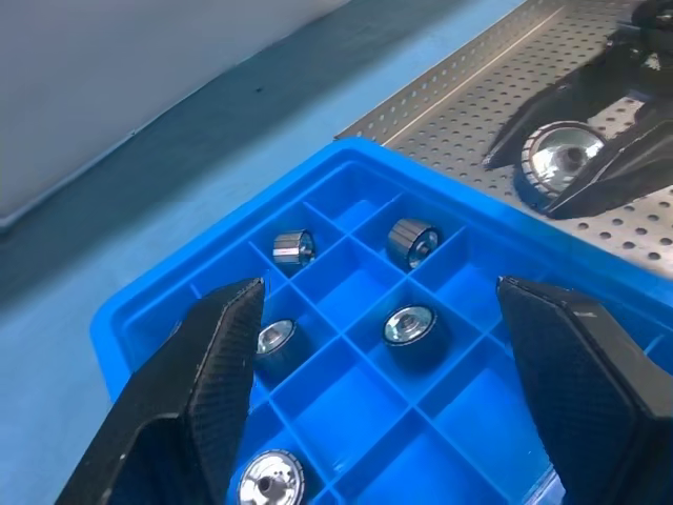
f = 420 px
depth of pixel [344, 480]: 19cm
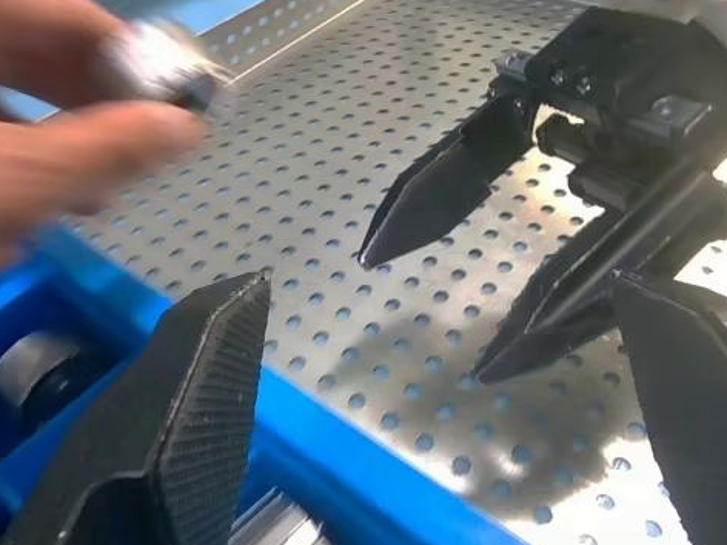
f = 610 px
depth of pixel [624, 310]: 10cm
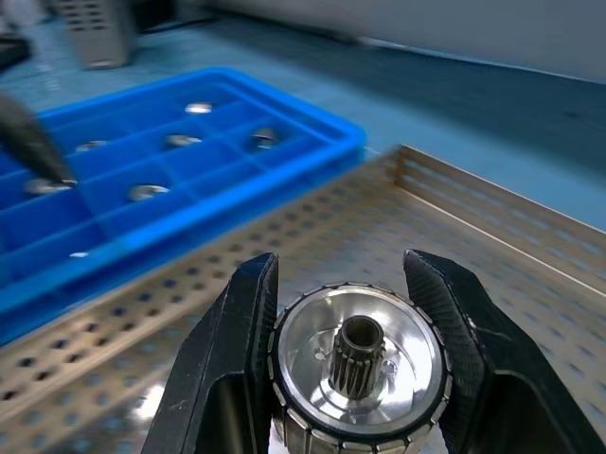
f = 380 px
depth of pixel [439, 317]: 8cm
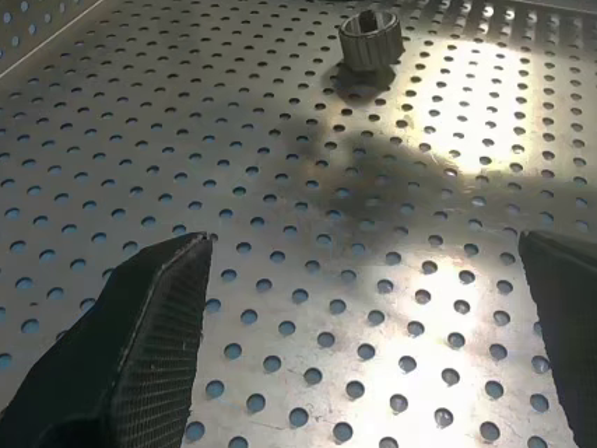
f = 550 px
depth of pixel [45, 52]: 33cm
